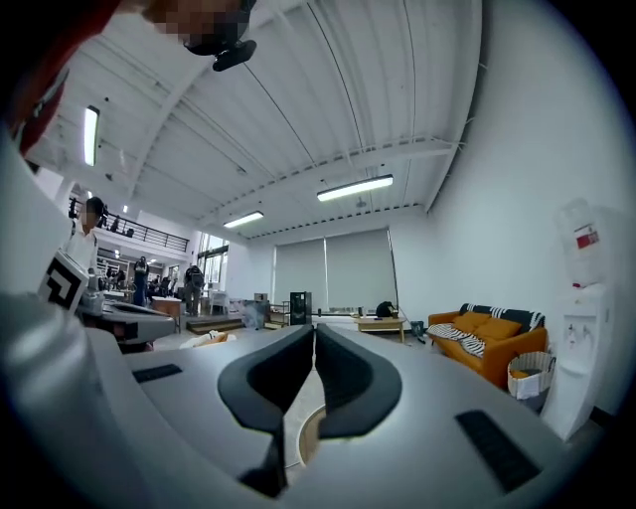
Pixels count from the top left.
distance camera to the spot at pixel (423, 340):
2.14 meters
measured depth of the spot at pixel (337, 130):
1.48 meters
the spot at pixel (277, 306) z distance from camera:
3.91 meters
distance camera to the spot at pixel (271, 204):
2.98 meters
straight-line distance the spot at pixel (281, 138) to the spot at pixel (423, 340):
3.84 meters
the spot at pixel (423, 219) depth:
3.05 meters
